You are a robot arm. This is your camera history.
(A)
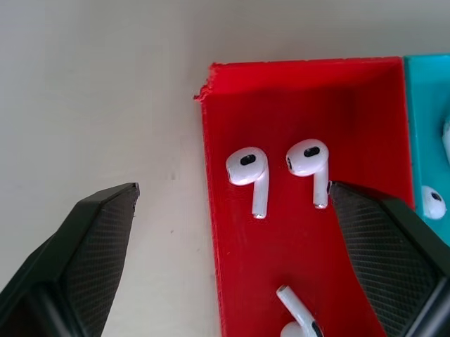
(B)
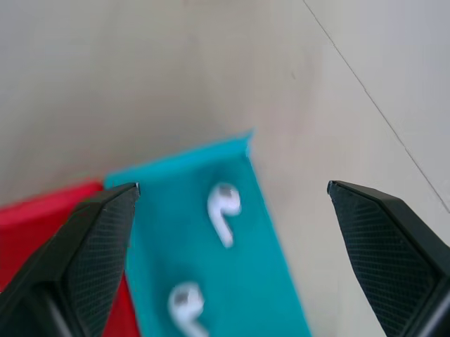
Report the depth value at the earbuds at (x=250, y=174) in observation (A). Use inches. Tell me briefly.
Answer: Approximately 5.6 in.
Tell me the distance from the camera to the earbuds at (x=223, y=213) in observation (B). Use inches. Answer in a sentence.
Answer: It's 6.6 in away.
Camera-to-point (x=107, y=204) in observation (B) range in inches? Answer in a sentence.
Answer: Point (x=107, y=204) in observation (B) sits about 2.9 in away.
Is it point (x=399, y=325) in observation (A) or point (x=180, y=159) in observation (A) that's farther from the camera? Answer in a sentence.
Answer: I'd go with point (x=180, y=159) in observation (A).
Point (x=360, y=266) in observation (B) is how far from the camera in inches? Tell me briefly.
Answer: 3.2 in, roughly.
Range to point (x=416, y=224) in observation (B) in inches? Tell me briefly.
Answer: About 2.6 in from the camera.
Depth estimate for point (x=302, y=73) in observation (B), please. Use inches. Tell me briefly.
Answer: Close to 8.1 in.
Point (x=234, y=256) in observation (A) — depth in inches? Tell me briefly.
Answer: Depth: 6.1 in.
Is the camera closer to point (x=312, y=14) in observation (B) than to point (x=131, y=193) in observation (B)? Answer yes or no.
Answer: No.
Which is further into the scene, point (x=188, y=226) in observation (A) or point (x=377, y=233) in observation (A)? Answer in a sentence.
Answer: Point (x=188, y=226) in observation (A) is more distant.
